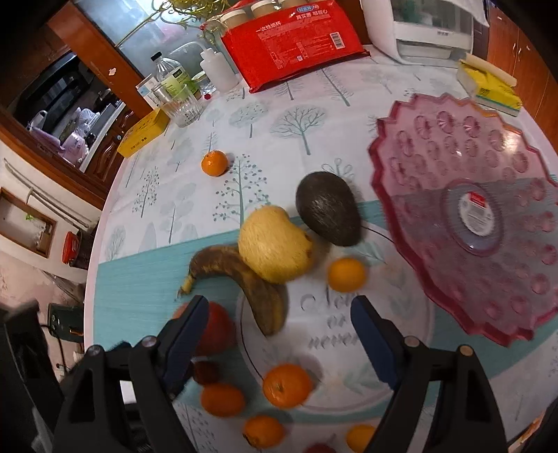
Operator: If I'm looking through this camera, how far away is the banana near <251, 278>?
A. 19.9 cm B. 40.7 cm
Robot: A
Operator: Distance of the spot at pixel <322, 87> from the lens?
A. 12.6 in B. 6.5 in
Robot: A
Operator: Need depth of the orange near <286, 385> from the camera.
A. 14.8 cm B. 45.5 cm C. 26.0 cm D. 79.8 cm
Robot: A
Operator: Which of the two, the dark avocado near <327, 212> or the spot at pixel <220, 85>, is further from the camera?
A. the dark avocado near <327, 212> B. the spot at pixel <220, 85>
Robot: B
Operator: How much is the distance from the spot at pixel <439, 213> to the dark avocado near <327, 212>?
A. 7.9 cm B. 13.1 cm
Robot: B
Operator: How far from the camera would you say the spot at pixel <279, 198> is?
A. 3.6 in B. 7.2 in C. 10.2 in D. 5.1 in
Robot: C
